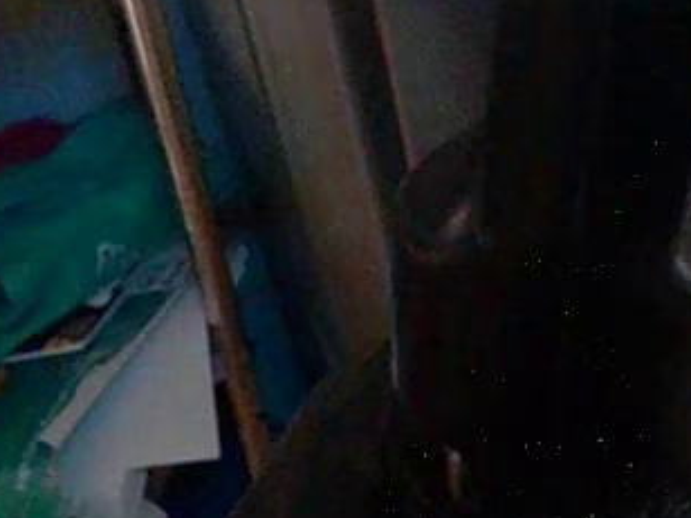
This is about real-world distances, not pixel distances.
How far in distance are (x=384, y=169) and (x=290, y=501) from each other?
0.31m

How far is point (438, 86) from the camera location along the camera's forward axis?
34.0cm

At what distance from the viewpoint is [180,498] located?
0.64 meters

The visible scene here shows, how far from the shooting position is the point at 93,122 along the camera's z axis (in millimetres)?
768

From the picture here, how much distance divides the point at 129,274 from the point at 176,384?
0.11 metres

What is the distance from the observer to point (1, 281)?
61.7 centimetres

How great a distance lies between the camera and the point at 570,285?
0.05 metres

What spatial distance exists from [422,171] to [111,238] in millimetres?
619

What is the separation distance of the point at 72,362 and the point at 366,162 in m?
0.31

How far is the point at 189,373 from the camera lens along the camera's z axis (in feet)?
1.96

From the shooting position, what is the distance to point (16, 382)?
1.974ft

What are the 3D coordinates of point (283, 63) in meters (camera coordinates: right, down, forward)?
(-0.030, -0.100, 0.479)

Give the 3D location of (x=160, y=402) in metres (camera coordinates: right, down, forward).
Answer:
(-0.116, 0.092, 0.579)

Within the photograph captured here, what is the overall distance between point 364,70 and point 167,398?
0.31 meters

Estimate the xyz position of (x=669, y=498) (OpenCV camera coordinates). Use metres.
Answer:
(0.022, 0.017, 0.059)

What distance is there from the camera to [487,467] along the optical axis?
5.9cm

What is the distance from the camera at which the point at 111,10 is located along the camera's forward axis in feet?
2.81

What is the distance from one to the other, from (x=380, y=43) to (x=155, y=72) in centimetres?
24.6
